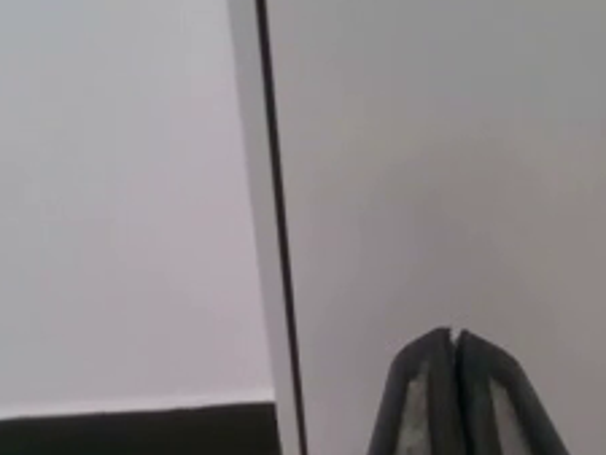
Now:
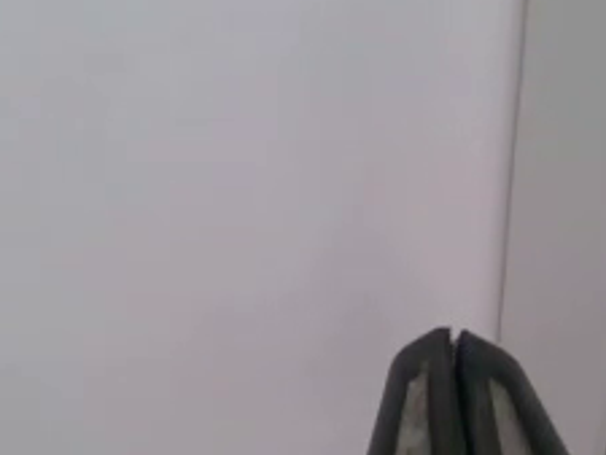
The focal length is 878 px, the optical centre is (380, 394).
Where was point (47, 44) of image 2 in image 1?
out of view
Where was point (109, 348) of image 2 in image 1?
out of view
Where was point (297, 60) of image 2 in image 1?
out of view
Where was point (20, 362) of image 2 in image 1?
out of view
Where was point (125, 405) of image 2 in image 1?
out of view
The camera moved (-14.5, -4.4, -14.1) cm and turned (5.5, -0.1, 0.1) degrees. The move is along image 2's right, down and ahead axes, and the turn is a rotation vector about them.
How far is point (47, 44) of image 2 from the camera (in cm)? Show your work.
In image 1: out of view, so can't triangulate
Depth ≈ 47.7 cm
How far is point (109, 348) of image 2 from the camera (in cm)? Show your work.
In image 1: out of view, so can't triangulate
Depth ≈ 59.1 cm
